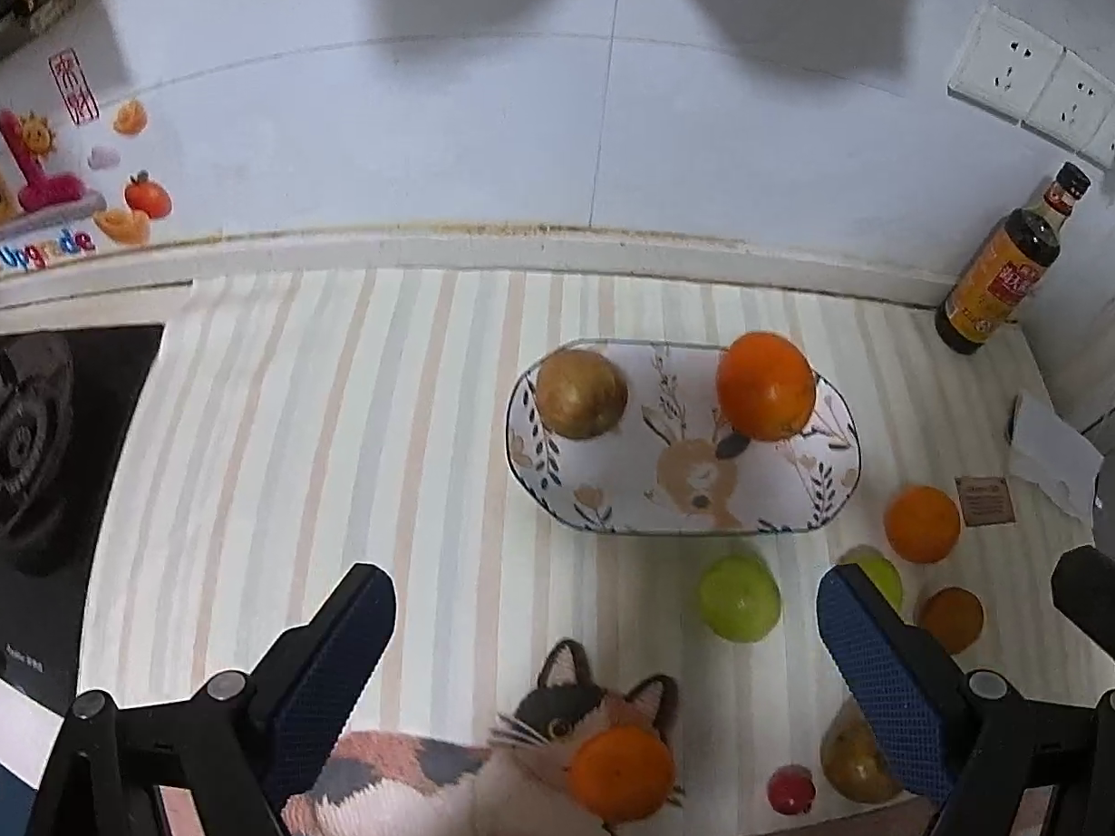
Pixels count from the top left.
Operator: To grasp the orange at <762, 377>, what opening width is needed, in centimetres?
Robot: 7.3cm
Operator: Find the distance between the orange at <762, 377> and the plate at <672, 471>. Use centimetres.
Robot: 9.7cm
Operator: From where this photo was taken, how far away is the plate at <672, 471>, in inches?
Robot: 16.2in
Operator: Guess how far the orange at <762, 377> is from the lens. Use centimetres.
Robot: 38.0cm
